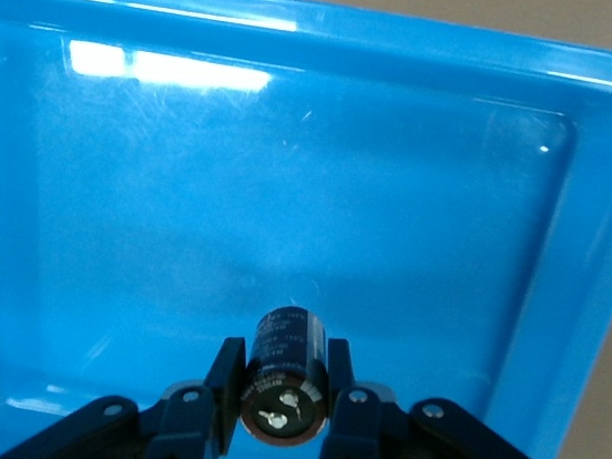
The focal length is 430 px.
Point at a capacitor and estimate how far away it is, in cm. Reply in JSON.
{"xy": [284, 373], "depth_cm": 13.3}
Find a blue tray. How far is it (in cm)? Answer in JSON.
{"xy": [609, 256], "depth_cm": 18.3}
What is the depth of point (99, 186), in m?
0.213
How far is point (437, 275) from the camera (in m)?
0.218
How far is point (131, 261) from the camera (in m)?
0.224
